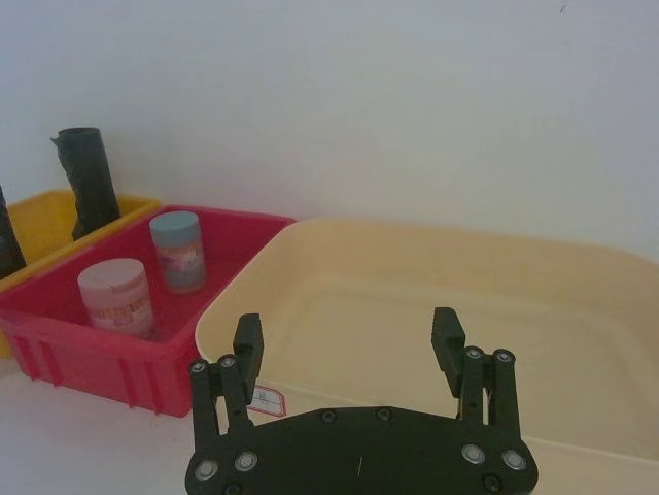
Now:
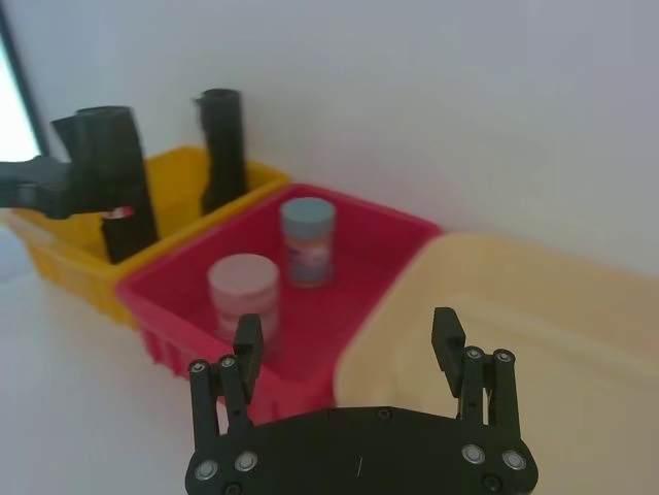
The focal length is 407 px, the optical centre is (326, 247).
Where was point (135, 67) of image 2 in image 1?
out of view
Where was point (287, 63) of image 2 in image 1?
[139, 99]
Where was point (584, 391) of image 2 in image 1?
[416, 322]
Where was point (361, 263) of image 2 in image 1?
[235, 265]
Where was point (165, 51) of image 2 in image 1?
[16, 99]
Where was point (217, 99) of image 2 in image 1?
[74, 135]
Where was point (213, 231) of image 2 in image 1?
[83, 251]
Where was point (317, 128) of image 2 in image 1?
[176, 153]
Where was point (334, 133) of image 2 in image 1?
[191, 155]
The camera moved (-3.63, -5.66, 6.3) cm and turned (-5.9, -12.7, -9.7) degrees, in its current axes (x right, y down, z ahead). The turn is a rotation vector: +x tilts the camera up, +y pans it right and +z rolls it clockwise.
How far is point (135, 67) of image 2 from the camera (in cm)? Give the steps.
Same point in image 1: out of view, so can't triangulate
Depth ≈ 56.3 cm
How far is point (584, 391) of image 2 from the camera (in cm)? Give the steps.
Same point in image 1: (416, 322)
Lens distortion: small
Corrected for the turn = (416, 322) rotated by (5.9, 12.7, 9.7) degrees = (503, 306)
Disparity in y = 306 - 391 = -85 px
Pixels from centre = 306 - 247 = 59 px
Depth = (focal length × move down - pixels from centre × move ahead) / disparity = (407 × (-5.66) - 59 × 6.3) / (-85) = (-2303.62 - 371.7) / (-85) = -2675.32 / (-85) = 31.5 cm
